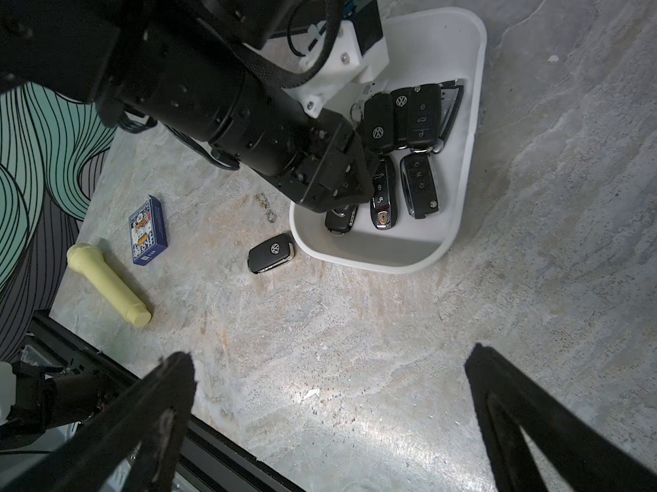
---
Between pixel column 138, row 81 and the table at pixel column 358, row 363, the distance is 0.274 metres.
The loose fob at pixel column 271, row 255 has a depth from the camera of 0.360 metres.
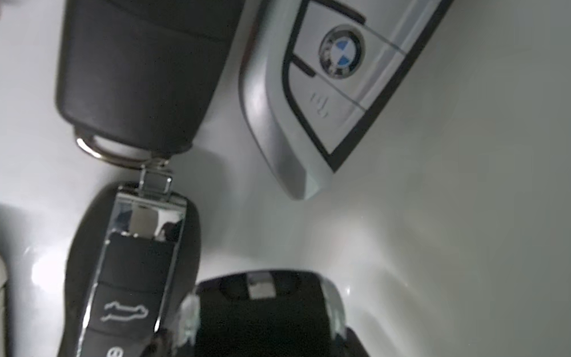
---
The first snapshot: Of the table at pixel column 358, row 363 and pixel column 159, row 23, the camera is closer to pixel column 159, row 23.
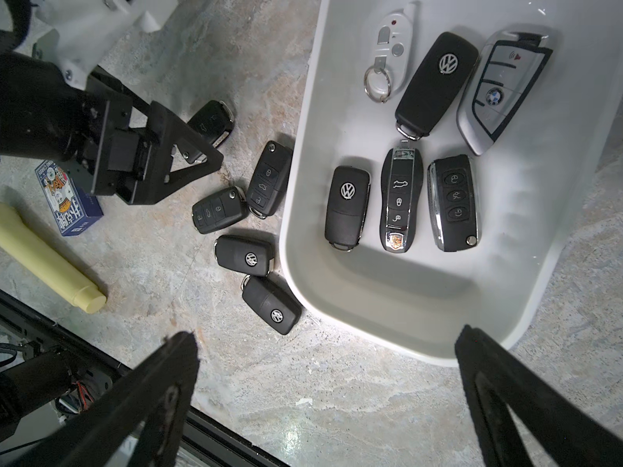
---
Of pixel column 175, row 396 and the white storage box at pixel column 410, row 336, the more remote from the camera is the white storage box at pixel column 410, row 336.
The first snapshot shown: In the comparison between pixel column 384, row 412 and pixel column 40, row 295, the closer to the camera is pixel column 384, row 412.
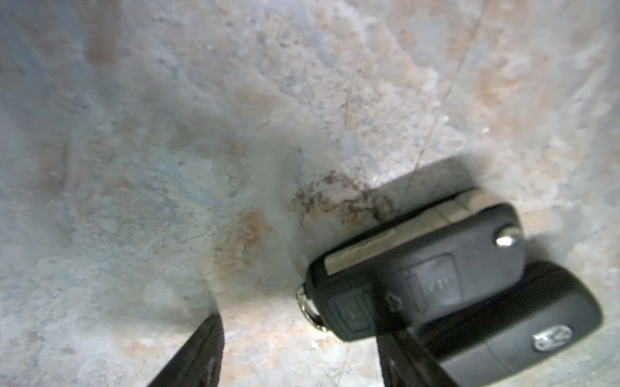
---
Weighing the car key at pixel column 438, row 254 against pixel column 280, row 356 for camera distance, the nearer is the car key at pixel column 438, row 254.
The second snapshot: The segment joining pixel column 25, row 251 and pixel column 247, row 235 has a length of 0.064 metres.
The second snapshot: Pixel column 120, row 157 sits 0.088 metres from the camera.
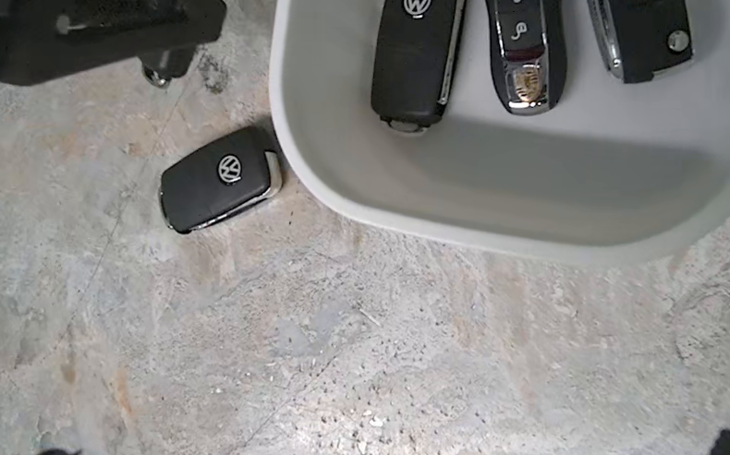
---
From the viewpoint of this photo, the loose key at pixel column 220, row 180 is 0.304 metres away.
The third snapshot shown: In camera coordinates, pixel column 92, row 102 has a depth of 0.184 metres.
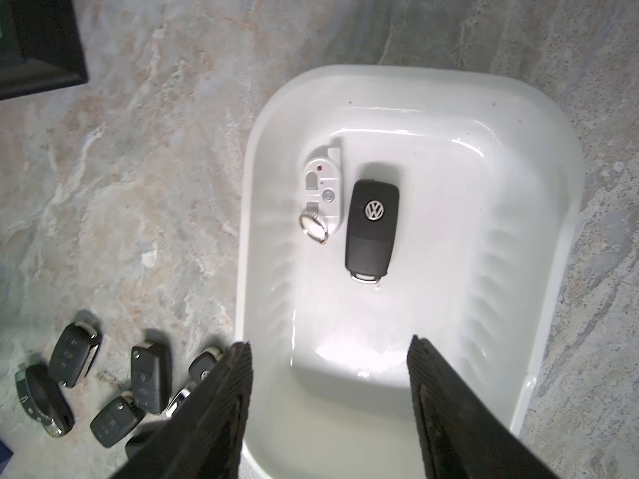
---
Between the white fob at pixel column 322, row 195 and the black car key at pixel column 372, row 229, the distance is 0.043 metres.
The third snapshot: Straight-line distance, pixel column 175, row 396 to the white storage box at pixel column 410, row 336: 0.149 metres.
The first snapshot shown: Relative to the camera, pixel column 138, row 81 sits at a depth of 0.139 metres.
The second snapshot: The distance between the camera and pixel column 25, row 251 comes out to 0.102 metres.
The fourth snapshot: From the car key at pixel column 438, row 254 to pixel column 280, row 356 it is 0.082 metres.
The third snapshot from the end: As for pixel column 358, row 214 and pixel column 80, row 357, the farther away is pixel column 80, row 357.
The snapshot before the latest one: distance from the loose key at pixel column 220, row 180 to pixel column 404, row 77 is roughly 0.103 metres
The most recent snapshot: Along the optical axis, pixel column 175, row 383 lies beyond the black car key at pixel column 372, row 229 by 0.059 metres.
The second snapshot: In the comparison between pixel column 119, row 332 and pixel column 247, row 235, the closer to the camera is pixel column 119, row 332.
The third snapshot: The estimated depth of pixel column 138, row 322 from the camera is 0.338 metres.
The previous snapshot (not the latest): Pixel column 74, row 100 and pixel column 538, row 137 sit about 0.270 metres from each other.
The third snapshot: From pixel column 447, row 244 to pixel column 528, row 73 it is 0.122 metres.
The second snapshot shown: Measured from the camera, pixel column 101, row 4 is 0.073 metres away.
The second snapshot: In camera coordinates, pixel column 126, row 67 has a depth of 0.078 metres.
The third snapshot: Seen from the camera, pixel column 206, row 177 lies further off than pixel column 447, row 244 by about 0.094 metres.
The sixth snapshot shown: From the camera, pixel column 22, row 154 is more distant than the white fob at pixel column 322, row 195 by 0.053 metres.
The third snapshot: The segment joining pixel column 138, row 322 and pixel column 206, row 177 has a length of 0.196 metres.
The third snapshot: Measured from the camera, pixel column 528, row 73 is 0.172 metres away.
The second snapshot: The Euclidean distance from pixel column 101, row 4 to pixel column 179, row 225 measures 0.048 metres.
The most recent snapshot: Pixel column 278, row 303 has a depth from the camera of 0.210 metres.
